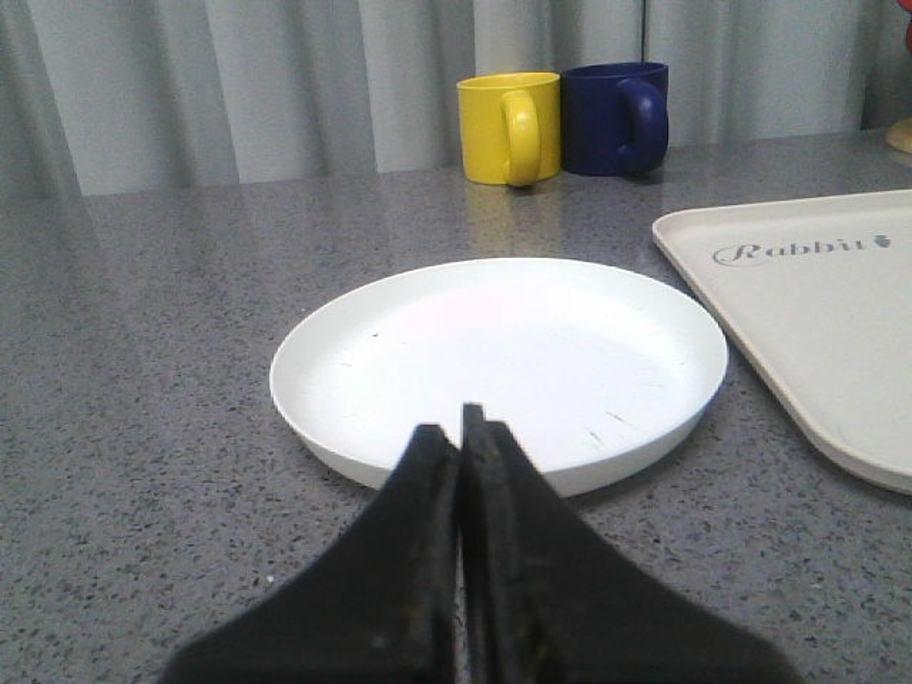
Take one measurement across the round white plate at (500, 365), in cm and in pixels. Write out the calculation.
True span ≈ 17.5 cm
Edge pixels: (271, 364), (721, 384)
Span in the image = √((721 - 271)² + (384 - 364)²) = 450 px
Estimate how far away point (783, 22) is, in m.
0.622
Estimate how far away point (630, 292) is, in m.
0.340
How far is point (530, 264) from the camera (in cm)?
37.5
